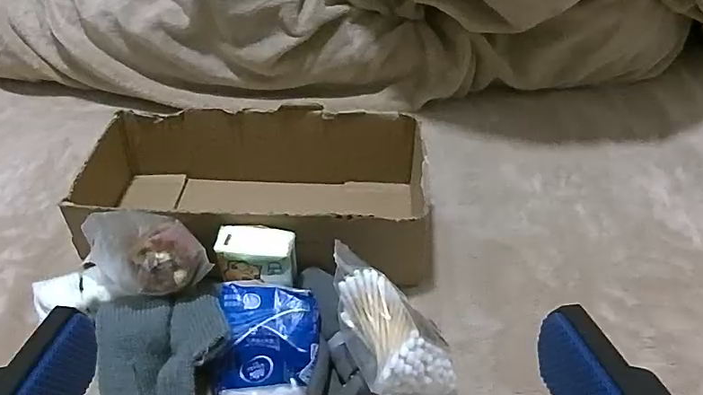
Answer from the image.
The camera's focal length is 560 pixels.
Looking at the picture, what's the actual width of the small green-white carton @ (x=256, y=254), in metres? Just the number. 0.034
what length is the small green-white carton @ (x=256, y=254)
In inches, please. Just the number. 2.0
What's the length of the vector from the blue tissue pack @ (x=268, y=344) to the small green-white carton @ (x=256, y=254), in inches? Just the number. 2.2
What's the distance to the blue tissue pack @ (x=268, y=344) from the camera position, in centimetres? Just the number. 30.6
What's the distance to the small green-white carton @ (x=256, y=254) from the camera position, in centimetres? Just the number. 32.8
